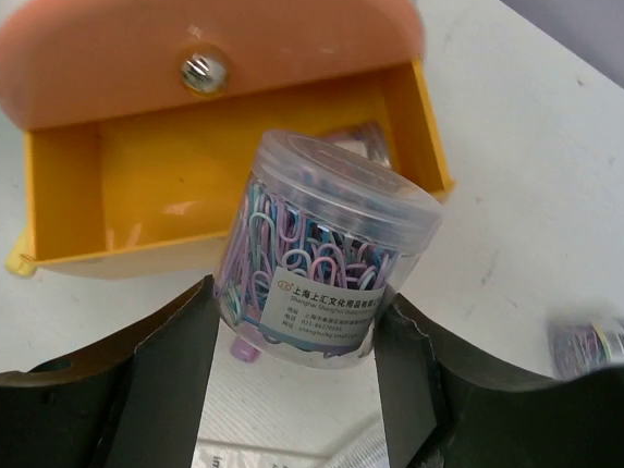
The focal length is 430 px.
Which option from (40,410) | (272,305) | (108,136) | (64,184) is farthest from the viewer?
(108,136)

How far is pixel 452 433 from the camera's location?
0.211ft

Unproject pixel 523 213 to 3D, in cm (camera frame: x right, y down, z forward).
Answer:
(19.1, -1.8, 38.3)

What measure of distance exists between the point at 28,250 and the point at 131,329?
0.508 feet

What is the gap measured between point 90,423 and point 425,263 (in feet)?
1.123

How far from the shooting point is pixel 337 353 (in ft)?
0.400

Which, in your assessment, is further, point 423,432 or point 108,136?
point 108,136

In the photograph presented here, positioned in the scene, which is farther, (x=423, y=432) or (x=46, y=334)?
(x=46, y=334)

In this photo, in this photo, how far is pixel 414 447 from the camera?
8.6 cm

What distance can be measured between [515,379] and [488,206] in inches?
13.67

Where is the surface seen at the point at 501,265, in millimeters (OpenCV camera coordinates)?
(168, 27, 375)

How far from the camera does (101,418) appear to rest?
65mm

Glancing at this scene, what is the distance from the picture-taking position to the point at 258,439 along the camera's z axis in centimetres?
35.3

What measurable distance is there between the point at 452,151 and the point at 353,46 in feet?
0.732

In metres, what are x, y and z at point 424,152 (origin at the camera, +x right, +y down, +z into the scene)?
(0.061, -0.044, 0.232)

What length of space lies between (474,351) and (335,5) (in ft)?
0.498

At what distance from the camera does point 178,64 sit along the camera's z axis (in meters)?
0.192

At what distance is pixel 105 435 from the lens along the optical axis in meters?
0.066

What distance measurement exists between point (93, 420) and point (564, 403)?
6.2cm

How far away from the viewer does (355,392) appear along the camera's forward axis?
1.172 ft

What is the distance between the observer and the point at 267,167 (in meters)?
0.118

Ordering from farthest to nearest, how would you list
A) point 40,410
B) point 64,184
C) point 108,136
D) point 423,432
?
1. point 108,136
2. point 64,184
3. point 423,432
4. point 40,410

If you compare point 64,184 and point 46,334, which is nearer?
point 64,184
